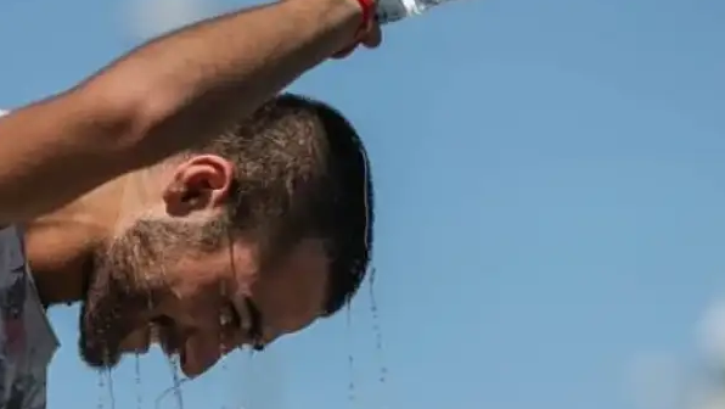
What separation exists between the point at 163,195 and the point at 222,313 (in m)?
0.33

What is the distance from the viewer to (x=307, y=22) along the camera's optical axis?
306 inches

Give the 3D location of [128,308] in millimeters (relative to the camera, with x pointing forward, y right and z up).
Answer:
(8798, -461, -205)

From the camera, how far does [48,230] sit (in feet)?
28.3

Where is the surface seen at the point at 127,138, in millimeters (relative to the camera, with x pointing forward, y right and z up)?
(7378, -389, 110)

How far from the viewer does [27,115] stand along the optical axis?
24.5ft

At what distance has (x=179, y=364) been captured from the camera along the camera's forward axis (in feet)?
30.8

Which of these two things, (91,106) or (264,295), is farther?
(264,295)

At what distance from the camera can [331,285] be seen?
9234 millimetres

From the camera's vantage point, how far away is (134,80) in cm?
740

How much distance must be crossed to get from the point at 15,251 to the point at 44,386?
0.47m

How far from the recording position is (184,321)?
896 cm

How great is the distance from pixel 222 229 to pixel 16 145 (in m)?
1.41

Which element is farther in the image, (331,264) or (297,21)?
(331,264)

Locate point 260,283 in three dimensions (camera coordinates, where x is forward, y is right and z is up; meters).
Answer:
(8.92, -0.20, -0.16)

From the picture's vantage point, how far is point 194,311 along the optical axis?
350 inches

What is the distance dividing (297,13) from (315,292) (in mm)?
1503

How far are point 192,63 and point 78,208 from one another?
1.29m

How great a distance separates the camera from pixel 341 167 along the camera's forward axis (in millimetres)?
9141

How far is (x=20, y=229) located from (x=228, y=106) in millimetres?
993
